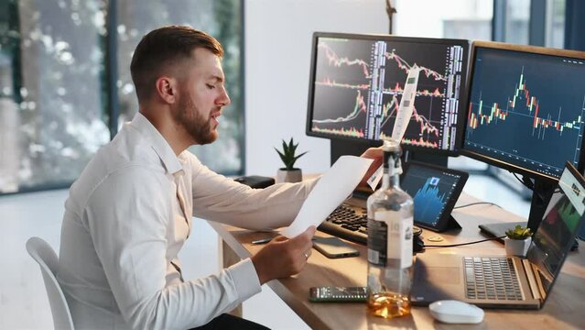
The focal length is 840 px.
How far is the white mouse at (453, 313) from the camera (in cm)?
152.8
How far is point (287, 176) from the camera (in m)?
2.795
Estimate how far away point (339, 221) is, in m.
2.240
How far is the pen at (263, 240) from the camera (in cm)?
216.0
